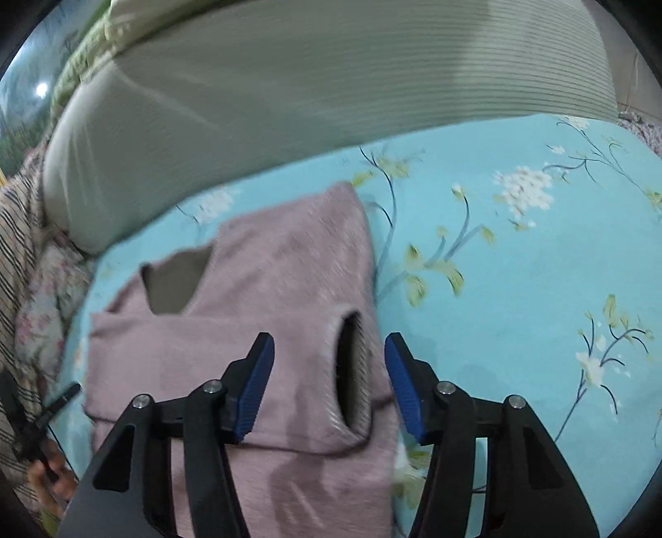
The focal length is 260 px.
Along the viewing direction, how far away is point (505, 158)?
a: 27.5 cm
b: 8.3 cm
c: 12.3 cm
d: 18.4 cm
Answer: d: 18.4 cm
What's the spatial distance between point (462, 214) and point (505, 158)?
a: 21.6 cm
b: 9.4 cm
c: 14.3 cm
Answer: b: 9.4 cm
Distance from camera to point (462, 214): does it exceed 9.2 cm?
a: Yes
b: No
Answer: a: Yes
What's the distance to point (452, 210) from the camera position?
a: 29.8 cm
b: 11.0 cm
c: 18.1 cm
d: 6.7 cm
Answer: c: 18.1 cm
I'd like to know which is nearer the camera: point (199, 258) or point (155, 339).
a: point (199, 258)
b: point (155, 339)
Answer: b: point (155, 339)
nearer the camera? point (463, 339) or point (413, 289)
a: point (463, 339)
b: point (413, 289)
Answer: a: point (463, 339)
